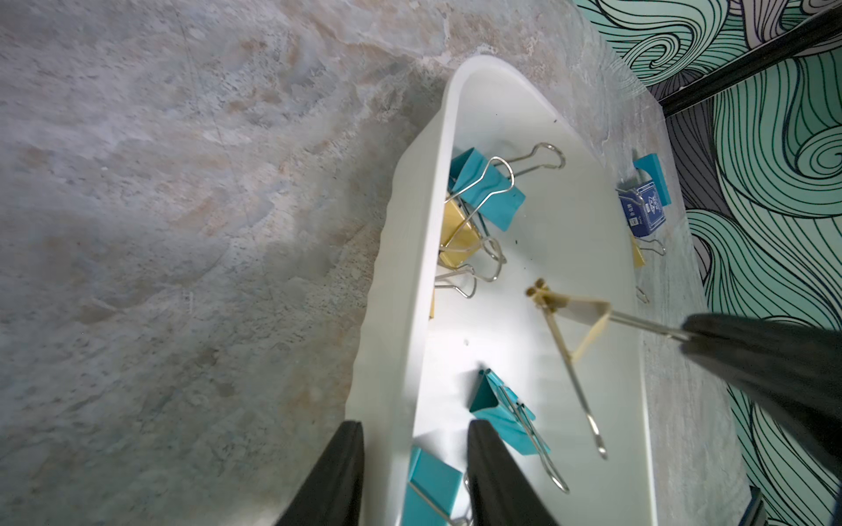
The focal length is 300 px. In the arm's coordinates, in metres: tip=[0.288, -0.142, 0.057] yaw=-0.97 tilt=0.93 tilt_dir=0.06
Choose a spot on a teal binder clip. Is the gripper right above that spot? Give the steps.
Teal binder clip: pixel (434, 481)
Where the gripper would land: (357, 415)
Error right in the image ≈ 0.037 m
Error up in the image ≈ -0.029 m
Image right, in the arm's axes = (cos(yaw), sin(yaw)) = (cos(-0.97), sin(-0.97)) = (0.565, -0.825)
Image up, in the arm's axes = (-sin(yaw), cos(yaw)) = (0.825, 0.565)
Move = error right * image right + error up * image up = 0.037 * (0.565, -0.825) + (-0.029) * (0.825, 0.565) = (-0.003, -0.047) m
Goal = tip + move = (0.288, -0.142) + (-0.003, -0.047) = (0.285, -0.189) m
Distance to move = sqrt((-0.003)^2 + (-0.047)^2) = 0.047 m
Lined up (within 0.02 m)? 0.047 >= 0.02, so no
